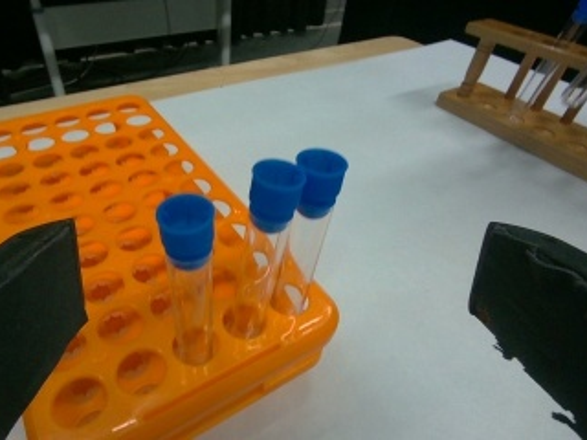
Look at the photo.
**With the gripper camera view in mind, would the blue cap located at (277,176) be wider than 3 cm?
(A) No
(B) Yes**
(A)

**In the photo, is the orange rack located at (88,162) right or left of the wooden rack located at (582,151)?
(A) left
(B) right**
(A)

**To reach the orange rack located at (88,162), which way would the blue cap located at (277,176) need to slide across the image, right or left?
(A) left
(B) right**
(A)

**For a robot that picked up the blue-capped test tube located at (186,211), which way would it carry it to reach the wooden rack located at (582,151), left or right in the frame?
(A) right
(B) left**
(A)

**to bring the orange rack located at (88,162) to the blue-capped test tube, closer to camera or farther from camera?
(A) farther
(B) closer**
(B)

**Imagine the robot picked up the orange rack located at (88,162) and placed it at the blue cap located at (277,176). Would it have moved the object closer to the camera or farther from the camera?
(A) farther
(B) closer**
(B)

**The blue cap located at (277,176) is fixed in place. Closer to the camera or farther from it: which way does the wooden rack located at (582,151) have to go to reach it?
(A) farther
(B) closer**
(B)

